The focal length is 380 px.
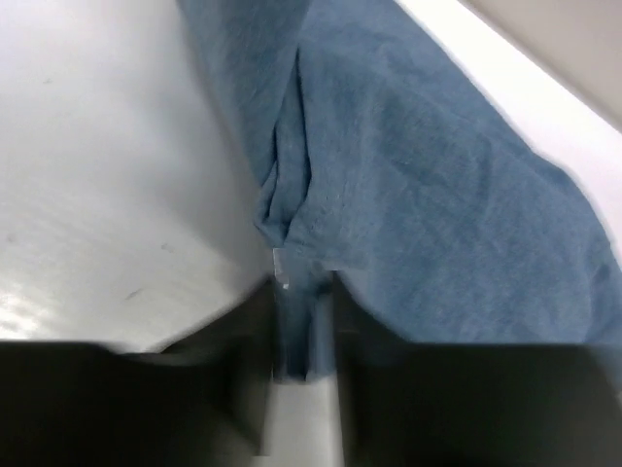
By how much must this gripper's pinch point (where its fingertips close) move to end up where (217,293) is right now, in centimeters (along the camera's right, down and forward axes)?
(-4.2, 1.0, 3.1)

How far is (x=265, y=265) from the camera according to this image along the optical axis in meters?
0.196

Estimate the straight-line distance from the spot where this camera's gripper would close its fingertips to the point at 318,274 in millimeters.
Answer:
8

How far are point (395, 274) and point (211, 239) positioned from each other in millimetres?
95

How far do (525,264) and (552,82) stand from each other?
0.304m

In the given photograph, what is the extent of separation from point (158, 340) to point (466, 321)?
155mm

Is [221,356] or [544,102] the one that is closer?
[221,356]

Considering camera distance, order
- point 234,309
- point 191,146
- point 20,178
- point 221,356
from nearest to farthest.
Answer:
1. point 221,356
2. point 234,309
3. point 20,178
4. point 191,146

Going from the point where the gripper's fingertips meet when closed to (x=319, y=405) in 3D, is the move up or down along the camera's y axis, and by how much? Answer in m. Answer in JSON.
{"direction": "down", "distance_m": 0.062}

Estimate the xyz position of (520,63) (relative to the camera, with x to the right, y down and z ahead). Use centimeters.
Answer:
(21.7, -18.1, 40.9)

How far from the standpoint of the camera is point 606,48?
396 mm

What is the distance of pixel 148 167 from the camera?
0.190m

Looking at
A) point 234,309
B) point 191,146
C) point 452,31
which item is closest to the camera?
point 234,309

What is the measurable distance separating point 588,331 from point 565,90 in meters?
0.308

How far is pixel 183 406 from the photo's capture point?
0.152ft

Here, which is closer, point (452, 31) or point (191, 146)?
point (191, 146)

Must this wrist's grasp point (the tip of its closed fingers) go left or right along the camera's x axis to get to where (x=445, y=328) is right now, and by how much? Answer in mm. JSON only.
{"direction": "right", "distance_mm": 72}

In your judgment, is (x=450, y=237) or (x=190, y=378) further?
(x=450, y=237)

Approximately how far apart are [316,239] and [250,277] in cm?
4.1

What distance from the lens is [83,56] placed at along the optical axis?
199 millimetres

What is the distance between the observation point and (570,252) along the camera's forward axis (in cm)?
24.8

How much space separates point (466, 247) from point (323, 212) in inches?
3.69

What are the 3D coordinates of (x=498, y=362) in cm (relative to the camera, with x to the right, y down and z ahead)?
(1.5, 1.1, 3.2)

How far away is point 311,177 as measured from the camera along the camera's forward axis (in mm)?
182

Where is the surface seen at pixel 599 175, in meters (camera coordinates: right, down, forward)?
(0.283, -0.056, 0.383)

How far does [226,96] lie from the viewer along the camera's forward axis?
17.2 cm

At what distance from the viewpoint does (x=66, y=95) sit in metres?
0.186
